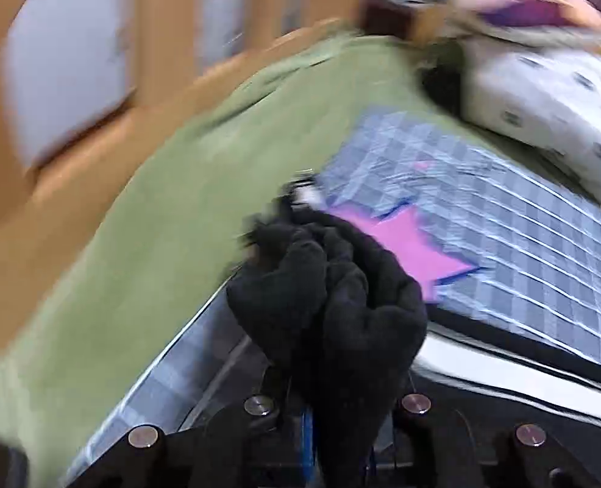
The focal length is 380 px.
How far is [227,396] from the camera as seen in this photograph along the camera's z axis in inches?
8.80

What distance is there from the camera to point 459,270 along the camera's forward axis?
350 millimetres

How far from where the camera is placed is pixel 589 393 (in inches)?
9.56

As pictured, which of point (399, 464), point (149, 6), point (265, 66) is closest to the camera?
point (399, 464)

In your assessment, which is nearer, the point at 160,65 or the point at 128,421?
the point at 128,421

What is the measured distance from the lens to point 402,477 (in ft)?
0.210

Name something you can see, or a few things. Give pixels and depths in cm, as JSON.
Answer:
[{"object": "pants", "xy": [584, 435], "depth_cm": 21.4}]

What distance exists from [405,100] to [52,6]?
59.4 centimetres

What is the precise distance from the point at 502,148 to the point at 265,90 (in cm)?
41.5

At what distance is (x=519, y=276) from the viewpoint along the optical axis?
356 millimetres

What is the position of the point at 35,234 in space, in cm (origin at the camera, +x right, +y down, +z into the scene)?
(-21.4, -0.6, 24.7)

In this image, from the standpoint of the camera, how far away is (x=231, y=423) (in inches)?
2.93

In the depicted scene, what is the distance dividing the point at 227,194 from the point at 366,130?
0.761 feet

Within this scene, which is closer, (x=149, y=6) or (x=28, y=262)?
(x=28, y=262)

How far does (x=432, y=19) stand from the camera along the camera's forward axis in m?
0.776

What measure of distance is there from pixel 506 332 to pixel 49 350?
1.151ft

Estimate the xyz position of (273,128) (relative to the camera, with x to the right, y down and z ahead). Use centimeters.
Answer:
(-3.6, -14.8, 46.7)

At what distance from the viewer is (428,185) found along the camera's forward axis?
0.443 m
